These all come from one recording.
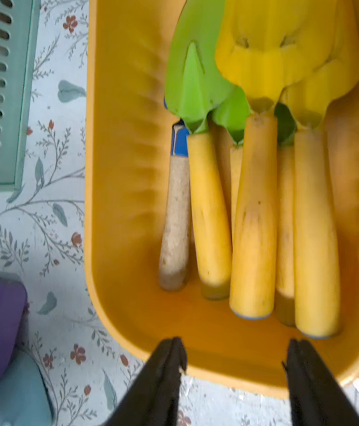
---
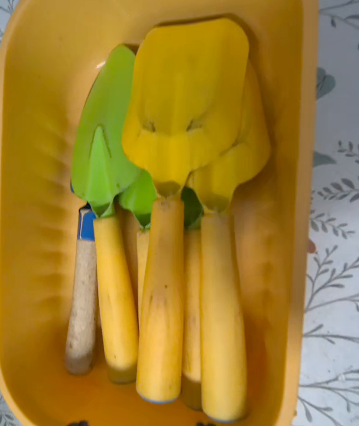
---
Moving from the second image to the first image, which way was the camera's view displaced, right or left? left
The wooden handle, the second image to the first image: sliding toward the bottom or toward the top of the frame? toward the top
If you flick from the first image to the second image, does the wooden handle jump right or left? left
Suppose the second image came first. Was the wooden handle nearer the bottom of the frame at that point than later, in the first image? yes
